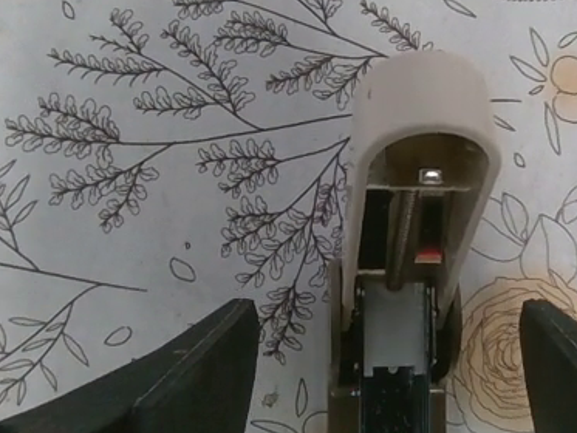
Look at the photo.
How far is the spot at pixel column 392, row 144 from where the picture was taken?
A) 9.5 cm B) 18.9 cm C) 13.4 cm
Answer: A
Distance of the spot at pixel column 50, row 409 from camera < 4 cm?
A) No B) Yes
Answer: A
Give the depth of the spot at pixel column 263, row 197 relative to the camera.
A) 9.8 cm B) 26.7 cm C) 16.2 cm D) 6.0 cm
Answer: C
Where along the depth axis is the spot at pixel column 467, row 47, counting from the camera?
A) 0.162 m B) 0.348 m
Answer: A
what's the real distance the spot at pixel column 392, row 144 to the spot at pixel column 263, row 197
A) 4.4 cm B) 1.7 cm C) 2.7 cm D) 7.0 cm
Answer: D
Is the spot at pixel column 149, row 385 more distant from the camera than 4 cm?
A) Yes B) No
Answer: A
